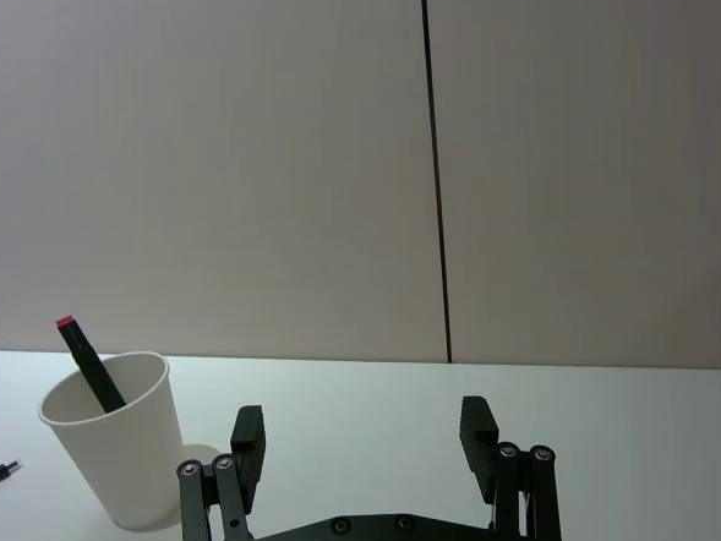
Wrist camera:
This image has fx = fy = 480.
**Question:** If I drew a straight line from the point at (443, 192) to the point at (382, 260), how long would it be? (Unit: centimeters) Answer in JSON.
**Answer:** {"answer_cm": 9.1}

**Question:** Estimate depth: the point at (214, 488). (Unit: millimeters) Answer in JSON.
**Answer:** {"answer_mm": 145}

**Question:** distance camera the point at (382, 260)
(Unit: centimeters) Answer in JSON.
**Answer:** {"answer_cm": 48.0}

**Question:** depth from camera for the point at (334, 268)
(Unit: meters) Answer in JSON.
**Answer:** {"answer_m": 0.497}

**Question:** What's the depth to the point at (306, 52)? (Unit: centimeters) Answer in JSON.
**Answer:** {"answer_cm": 41.5}

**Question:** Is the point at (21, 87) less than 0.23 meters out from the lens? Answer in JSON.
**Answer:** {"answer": false}

